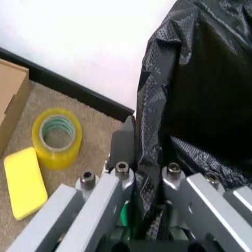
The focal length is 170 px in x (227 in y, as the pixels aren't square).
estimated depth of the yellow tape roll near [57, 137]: 18 inches
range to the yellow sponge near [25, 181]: 15 inches
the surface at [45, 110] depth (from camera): 19 inches
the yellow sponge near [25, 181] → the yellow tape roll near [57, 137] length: 5 inches
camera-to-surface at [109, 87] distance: 20 inches
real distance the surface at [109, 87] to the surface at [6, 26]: 12 inches
